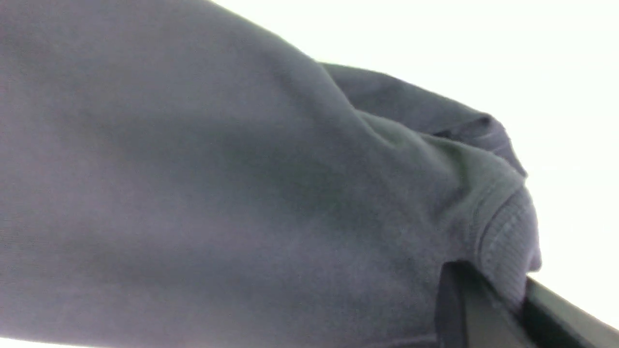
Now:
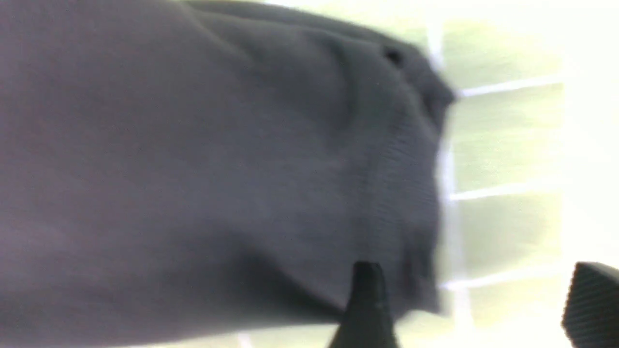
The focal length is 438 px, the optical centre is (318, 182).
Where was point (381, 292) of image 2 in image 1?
on the gripper
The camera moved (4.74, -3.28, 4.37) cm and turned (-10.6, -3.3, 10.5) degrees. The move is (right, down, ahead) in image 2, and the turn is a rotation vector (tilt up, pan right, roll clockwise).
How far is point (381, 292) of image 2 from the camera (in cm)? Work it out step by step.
Match in image 1: it moves with the camera, so can't triangulate
Depth by eye: about 9.8 cm
